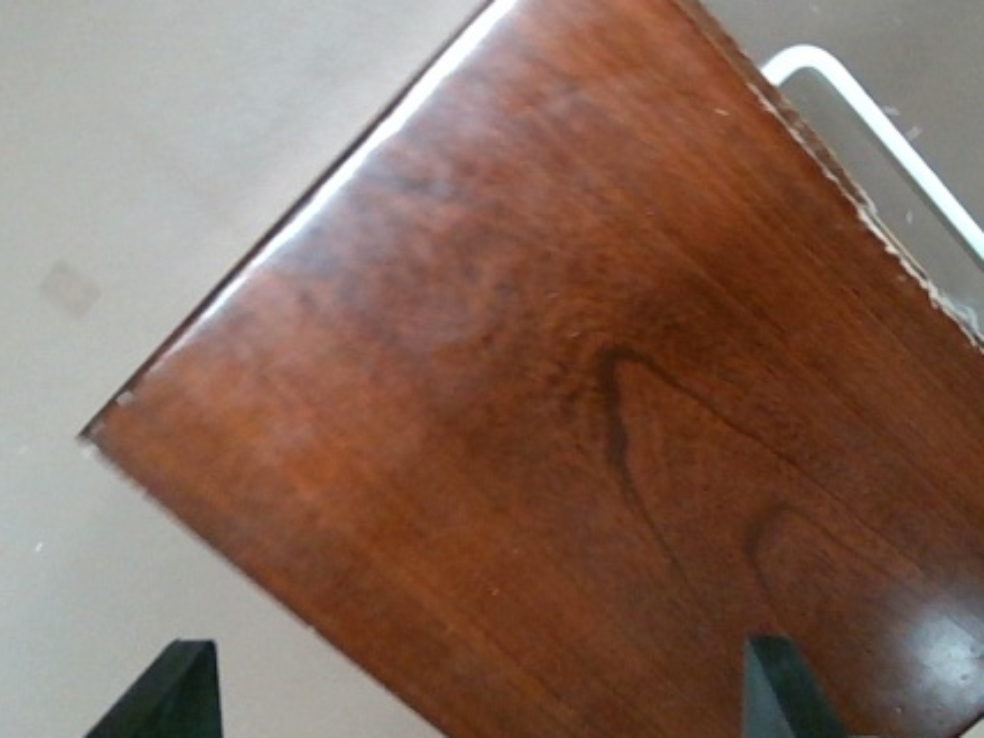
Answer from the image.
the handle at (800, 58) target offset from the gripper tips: right by 0.115 meters, up by 0.156 meters and forward by 0.209 meters
